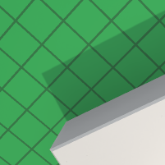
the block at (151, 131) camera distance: 17.1 centimetres
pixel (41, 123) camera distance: 22.5 centimetres
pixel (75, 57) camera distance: 20.7 centimetres
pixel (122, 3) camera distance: 19.3 centimetres
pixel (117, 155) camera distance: 17.9 centimetres
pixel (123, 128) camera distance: 17.3 centimetres
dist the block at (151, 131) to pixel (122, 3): 7.3 centimetres
